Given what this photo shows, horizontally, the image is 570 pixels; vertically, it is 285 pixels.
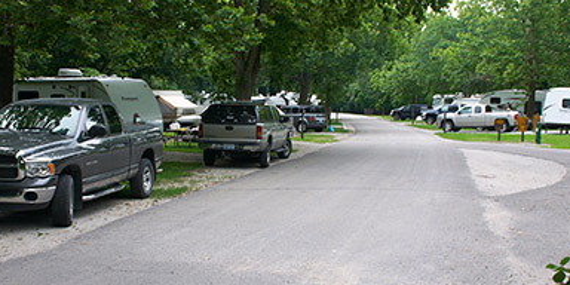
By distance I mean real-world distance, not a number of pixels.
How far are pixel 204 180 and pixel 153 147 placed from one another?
9.01ft

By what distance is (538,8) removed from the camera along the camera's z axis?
41055 millimetres

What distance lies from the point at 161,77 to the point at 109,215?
30.1m

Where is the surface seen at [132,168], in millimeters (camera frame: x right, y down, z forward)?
(-2873, 490, 11269)

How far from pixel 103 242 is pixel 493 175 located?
1135cm

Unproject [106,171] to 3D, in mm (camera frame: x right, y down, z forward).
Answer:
(-3064, 497, 10194)

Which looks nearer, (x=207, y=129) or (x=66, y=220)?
(x=66, y=220)

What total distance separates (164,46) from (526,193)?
907cm

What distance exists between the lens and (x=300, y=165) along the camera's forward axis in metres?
18.5

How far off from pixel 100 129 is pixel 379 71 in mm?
64052

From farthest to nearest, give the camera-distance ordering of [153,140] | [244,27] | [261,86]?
1. [261,86]
2. [244,27]
3. [153,140]

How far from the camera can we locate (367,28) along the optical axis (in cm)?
3704

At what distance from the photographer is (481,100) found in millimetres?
49157

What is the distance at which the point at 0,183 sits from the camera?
829cm

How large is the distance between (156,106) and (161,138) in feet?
22.8

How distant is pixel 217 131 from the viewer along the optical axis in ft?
58.0

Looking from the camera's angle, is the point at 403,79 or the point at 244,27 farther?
the point at 403,79

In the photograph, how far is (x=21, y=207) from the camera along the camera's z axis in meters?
8.29

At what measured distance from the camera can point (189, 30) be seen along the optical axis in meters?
15.1

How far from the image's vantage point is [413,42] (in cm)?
7131

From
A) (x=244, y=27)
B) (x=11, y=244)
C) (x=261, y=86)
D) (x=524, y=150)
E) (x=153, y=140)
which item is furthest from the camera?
(x=261, y=86)

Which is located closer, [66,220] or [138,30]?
[66,220]

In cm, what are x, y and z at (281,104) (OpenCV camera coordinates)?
(-34, -295, 4722)
